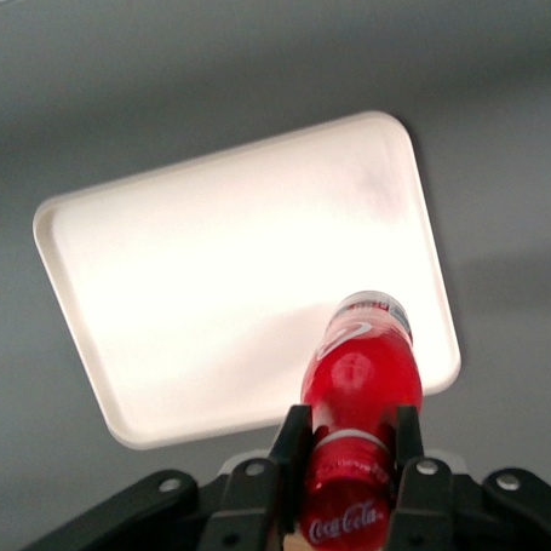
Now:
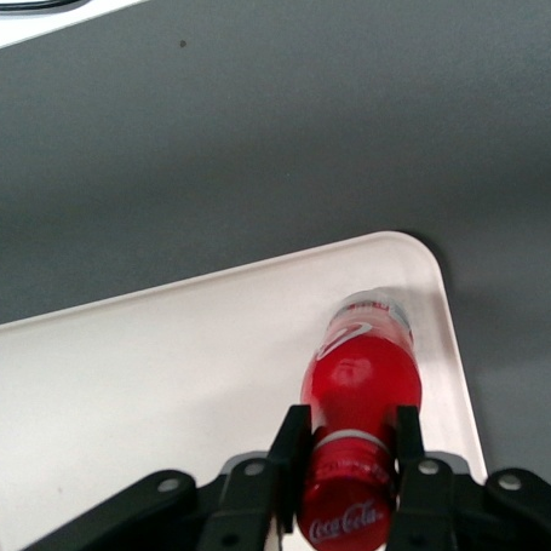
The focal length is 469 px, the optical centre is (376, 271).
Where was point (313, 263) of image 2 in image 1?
[319, 145]
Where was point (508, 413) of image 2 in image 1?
[462, 257]
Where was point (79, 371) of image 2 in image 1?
[149, 230]
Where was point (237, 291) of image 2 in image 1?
[264, 167]
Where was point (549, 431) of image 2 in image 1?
[492, 271]
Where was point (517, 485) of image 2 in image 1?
on the gripper
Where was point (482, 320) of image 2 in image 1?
[443, 187]
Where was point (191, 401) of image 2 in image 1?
[232, 251]
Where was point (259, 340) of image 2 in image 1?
[280, 204]
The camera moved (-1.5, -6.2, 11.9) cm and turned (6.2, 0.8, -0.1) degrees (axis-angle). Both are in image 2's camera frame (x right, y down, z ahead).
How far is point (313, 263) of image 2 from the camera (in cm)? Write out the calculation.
Match in image 1: (319, 145)
Lens distortion: small
Without the rotation = (319, 145) rotated by (-6.2, -0.8, 0.1) degrees = (314, 198)
Disparity in y = 198 - 263 = -65 px
Pixels from centre = 198 - 271 = -73 px
Depth = (focal length · move down - pixels from centre · move ahead) / disparity = (469 · (-6.2) - (-73) · 11.9) / (-65) = (-2907.8 - (-868.7)) / (-65) = -2039.1 / (-65) = 31.4 cm
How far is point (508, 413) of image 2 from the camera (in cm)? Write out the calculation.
Match in image 1: (462, 257)
Lens distortion: small
Without the rotation = (462, 257) rotated by (-6.2, -0.8, 0.1) degrees = (455, 308)
Disparity in y = 308 - 413 = -105 px
Pixels from centre = 308 - 271 = 37 px
Depth = (focal length · move down - pixels from centre · move ahead) / disparity = (469 · (-6.2) - 37 · 11.9) / (-105) = (-2907.8 - 440.3) / (-105) = -3348.1 / (-105) = 31.9 cm
